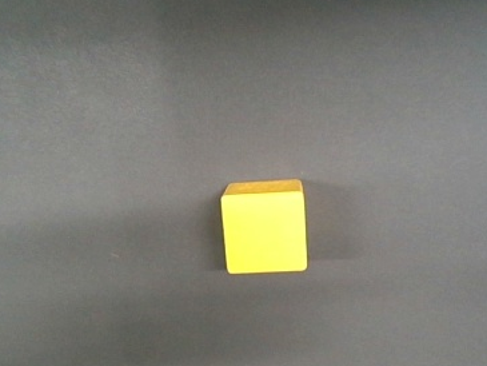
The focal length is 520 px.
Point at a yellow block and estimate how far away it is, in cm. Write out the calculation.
Location: (263, 211)
Opposite edges: (222, 229), (305, 224)
Span in pixels = √((305 - 222)² + (229 - 224)²) = 83 px
Real span ≈ 5.0 cm
Distance from the camera = focal length · real span / span in pixels = 520 · 5.0 / 83 = 31.3 cm
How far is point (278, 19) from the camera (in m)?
0.331
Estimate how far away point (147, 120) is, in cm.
35.1
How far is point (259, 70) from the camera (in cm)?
33.9
